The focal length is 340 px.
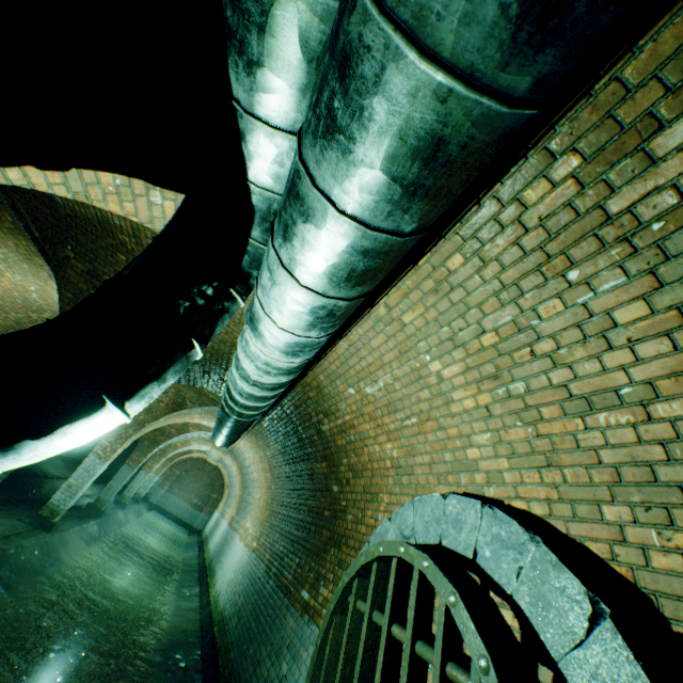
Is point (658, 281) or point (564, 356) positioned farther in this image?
point (564, 356)

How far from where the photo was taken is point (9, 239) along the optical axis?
6.60 metres

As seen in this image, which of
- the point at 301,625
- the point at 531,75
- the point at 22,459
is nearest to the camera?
the point at 531,75

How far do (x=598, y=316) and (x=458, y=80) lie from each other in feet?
4.98

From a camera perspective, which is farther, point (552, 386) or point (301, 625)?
point (301, 625)

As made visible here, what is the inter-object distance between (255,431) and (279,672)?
5.71 m

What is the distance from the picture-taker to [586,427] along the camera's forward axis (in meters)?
1.90

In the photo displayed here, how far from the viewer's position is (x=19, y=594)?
5.92 metres

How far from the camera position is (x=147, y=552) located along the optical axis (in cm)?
1420

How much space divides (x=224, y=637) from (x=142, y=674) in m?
1.53

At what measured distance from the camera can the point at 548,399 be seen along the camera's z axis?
6.84 feet

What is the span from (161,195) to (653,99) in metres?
2.81

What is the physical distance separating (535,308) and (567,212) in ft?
1.81

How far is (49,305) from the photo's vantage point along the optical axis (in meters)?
9.14

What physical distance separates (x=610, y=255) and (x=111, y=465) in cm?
3177

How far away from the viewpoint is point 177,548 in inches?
696

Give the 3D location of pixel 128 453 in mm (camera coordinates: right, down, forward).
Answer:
(-16355, 8567, 26234)

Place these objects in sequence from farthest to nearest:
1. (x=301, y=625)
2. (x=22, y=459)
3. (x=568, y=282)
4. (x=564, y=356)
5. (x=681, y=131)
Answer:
(x=301, y=625), (x=564, y=356), (x=568, y=282), (x=22, y=459), (x=681, y=131)

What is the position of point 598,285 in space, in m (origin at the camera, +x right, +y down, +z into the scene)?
(1.28, -0.28, 1.70)

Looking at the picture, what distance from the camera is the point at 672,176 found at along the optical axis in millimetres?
1353

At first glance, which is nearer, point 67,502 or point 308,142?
point 308,142

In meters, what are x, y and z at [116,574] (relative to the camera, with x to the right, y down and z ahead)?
(-6.53, 6.78, 9.93)

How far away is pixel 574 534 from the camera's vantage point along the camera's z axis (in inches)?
76.5
